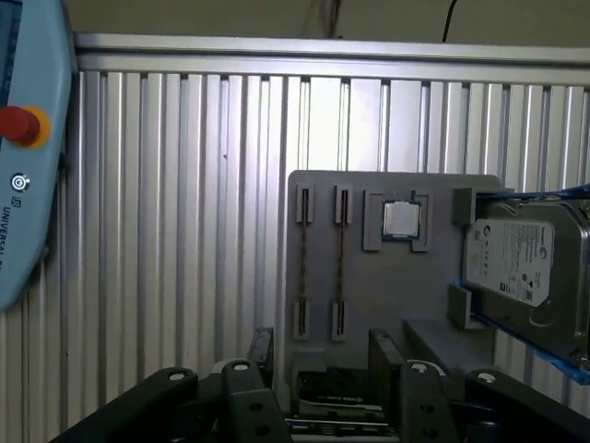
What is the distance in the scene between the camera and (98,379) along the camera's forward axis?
0.37 meters

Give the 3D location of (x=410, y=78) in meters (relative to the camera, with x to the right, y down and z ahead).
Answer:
(0.113, -0.143, 0.354)

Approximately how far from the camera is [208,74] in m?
0.36

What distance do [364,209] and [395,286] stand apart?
8.3cm

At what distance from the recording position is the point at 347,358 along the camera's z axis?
0.36m

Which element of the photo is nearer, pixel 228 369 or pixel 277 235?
pixel 228 369

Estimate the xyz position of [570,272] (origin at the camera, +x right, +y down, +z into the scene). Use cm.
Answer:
(16.8, 2.9, 22.0)

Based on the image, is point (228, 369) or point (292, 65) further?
point (292, 65)

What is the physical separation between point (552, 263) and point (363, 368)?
0.20 metres

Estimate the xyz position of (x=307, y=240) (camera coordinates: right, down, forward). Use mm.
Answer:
(12, 15, 356)

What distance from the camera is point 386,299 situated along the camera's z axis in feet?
1.17

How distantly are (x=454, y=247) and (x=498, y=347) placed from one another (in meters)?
0.11

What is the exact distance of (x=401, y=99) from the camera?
354 millimetres

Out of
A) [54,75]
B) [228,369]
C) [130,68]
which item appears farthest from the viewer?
[130,68]

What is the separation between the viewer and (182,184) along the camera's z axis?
0.36m

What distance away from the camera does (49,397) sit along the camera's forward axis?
0.37 metres

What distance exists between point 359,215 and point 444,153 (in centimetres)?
10.5

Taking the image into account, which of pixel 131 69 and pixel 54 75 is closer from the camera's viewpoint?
pixel 54 75

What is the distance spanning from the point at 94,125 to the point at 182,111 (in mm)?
89

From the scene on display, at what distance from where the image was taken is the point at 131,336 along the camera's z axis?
1.204 feet

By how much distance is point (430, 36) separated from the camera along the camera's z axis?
0.36 meters

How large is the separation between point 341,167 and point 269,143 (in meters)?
0.07

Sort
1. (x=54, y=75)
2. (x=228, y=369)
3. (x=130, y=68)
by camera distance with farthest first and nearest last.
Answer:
(x=130, y=68) > (x=54, y=75) > (x=228, y=369)
